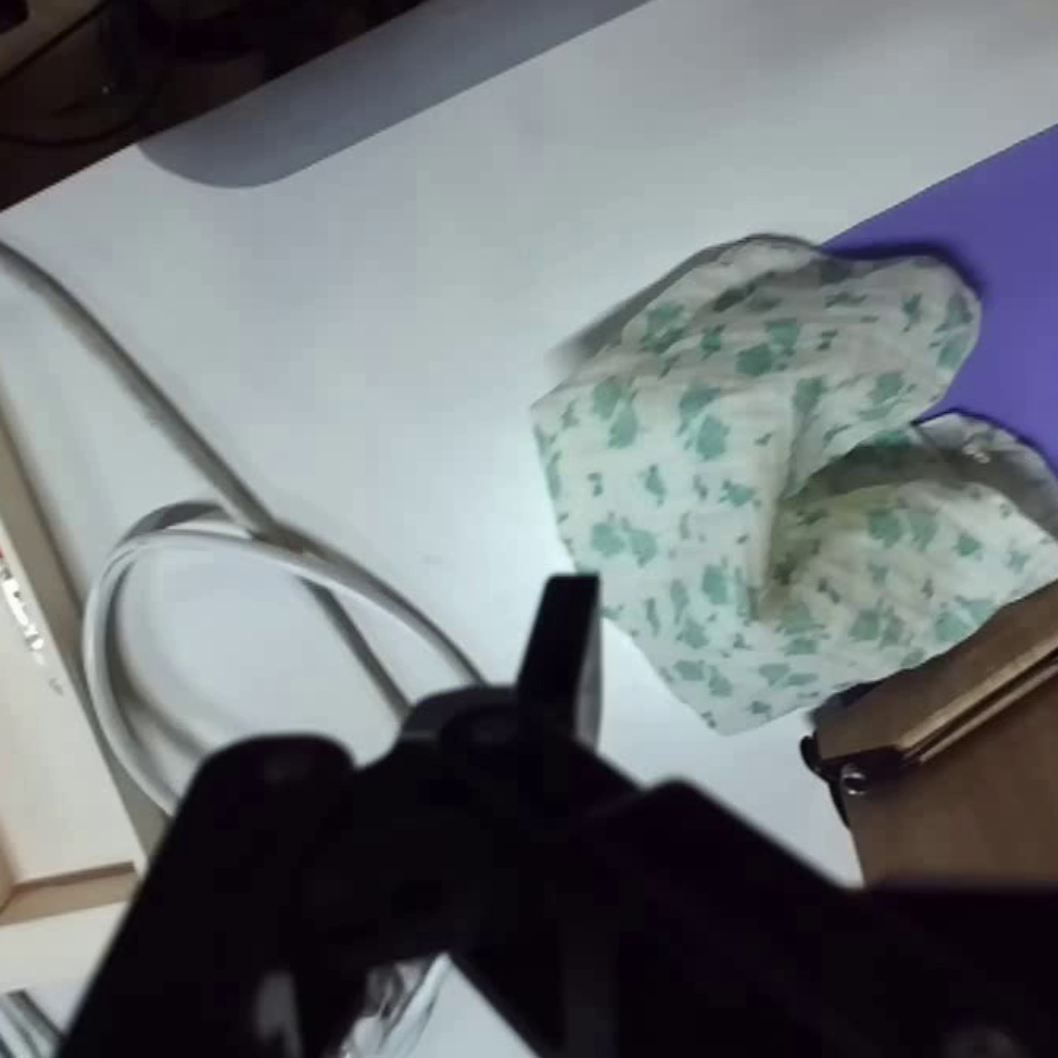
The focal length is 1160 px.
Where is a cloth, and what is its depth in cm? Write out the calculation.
Pixel: (811, 537)
Opposite edges: (695, 258), (886, 675)
Span in pixels = sqrt((886 - 695)^2 + (675 - 258)^2) = 459 px
Real span ≈ 16.4 cm
Depth = focal length * real span / span in pixels = 1160 * 16.4 / 459 = 41.4 cm
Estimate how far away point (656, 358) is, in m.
0.397
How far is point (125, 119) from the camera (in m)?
1.150
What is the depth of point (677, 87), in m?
0.412
